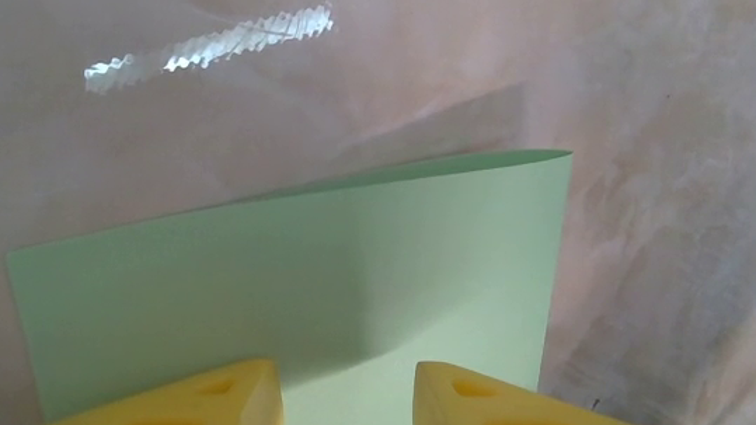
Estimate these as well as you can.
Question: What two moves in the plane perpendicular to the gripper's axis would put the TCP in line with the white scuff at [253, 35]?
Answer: left by 0.5 in, up by 2.2 in

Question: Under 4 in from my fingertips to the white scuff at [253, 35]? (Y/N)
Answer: Y

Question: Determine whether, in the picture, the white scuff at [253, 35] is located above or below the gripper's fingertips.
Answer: above

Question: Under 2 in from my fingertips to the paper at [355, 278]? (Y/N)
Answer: Y

